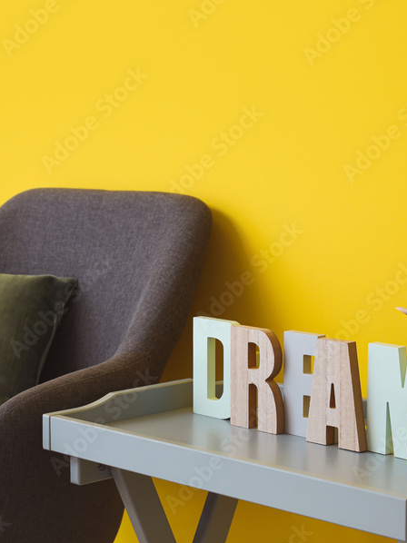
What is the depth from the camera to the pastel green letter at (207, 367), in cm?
151.5
